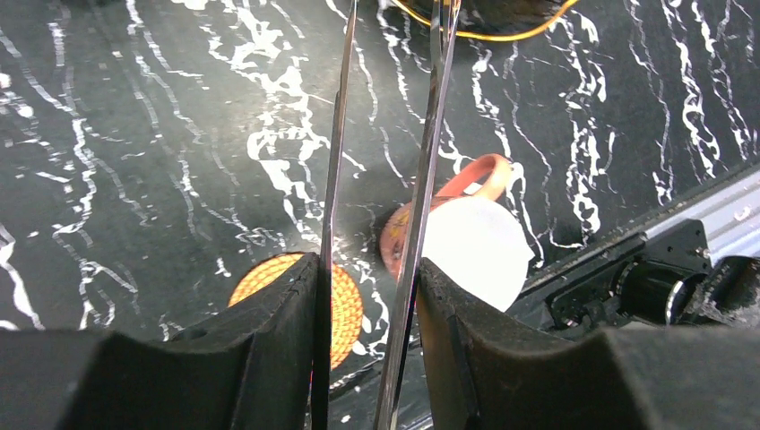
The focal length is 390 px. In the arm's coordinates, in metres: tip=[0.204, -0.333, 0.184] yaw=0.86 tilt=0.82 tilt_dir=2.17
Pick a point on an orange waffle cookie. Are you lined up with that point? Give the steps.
Orange waffle cookie: pixel (347, 299)
Spot straight below the gripper: (313, 221)
Error right in the picture ≈ 0.026 m
Error up in the picture ≈ -0.064 m
Picture right, in the arm's axes = (cos(yaw), sin(yaw)) = (cos(0.86), sin(0.86)) = (0.652, 0.758)
Picture up, in the arm's axes = (-sin(yaw), cos(yaw)) = (-0.758, 0.652)
Move = error right × picture right + error up × picture up = 0.026 × (0.652, 0.758) + (-0.064) × (-0.758, 0.652) = (0.065, -0.022) m
Target = tip + move = (0.204, -0.333) + (0.065, -0.022) = (0.269, -0.355) m
Length of the move = √(0.065² + (-0.022)²) = 0.069 m
Lined up (within 0.02 m)? 0.069 ≥ 0.02, so no
